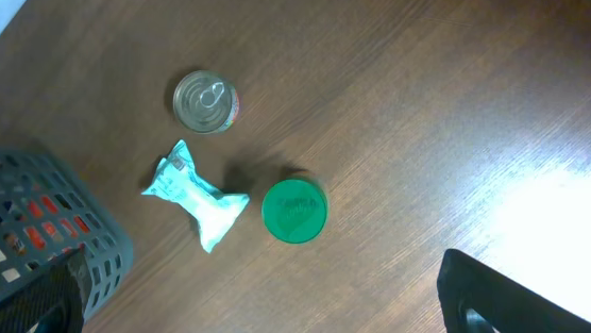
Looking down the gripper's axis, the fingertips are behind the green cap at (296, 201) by twenty-two centimetres.
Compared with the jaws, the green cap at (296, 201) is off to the right.
